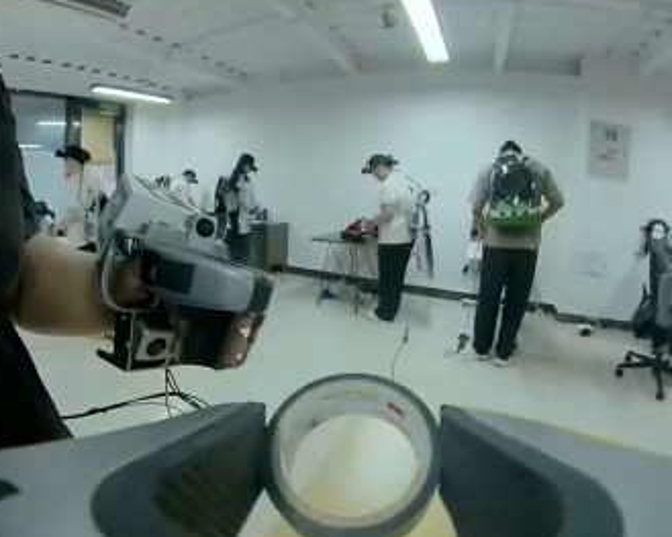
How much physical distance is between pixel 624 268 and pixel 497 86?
237.9 centimetres

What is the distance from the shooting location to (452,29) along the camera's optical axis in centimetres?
246.5

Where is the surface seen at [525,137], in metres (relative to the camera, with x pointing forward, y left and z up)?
(2.784, -2.004, 1.381)

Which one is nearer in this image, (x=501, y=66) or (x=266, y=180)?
(x=501, y=66)

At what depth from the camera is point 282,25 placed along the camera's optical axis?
271.5cm

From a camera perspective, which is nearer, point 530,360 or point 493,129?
point 530,360

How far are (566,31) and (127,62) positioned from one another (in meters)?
5.287

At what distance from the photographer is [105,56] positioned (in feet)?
9.970

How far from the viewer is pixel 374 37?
9.396ft

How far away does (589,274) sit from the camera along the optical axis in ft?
8.823

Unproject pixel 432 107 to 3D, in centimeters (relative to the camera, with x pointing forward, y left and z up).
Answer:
(319.0, -109.2, 185.3)

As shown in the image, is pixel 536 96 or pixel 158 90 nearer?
pixel 536 96

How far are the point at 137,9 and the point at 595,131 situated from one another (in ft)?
15.375

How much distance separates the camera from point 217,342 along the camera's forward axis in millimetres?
233

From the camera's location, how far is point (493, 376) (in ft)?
6.659

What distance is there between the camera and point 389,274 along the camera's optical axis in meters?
2.746

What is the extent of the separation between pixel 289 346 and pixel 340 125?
2.802m

